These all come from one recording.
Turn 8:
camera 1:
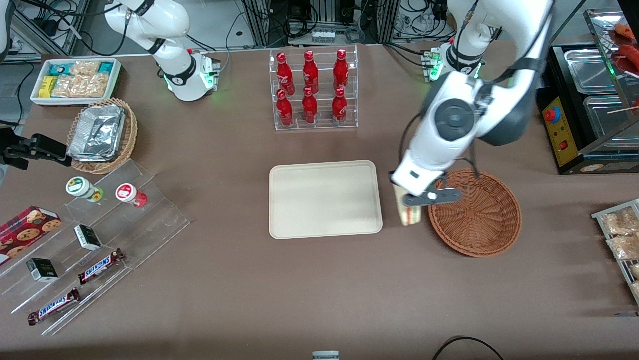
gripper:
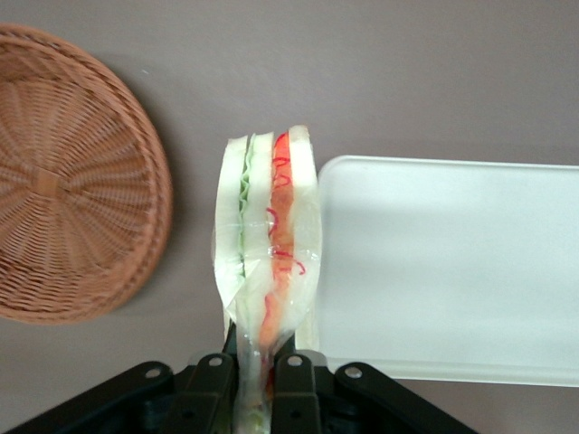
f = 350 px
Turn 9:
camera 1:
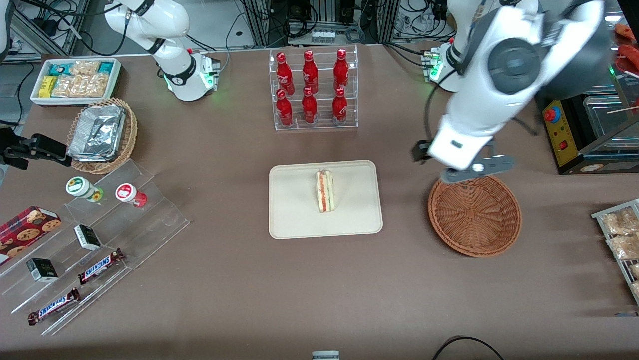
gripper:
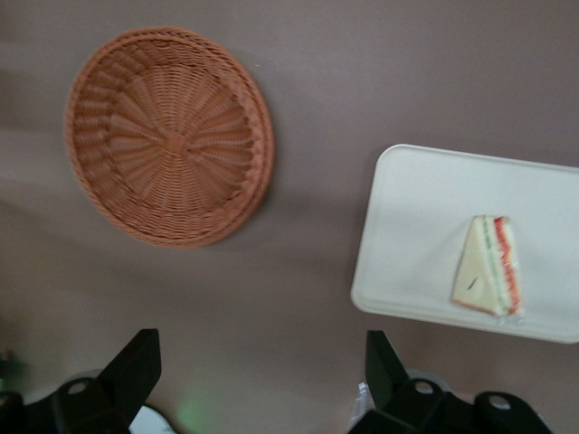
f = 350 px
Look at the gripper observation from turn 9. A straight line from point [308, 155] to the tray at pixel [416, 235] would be 20 centimeters long.
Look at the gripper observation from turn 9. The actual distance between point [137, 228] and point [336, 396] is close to 45 centimeters.
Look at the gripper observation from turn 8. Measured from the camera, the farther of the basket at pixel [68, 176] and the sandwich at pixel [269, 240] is the basket.
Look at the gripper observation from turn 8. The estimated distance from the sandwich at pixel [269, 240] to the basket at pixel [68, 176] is 33 centimeters.
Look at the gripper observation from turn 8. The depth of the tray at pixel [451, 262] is 40 centimeters.
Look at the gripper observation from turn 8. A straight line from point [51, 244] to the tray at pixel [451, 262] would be 46 centimeters long.
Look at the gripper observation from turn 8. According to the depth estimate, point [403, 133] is 37 centimeters from the camera.
